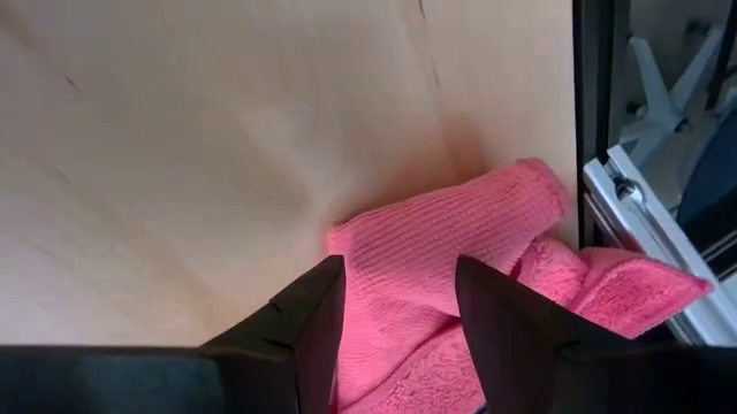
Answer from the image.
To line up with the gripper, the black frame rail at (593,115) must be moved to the left in this image.
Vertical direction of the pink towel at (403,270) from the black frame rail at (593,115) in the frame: down
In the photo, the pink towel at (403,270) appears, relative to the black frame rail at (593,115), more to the left.
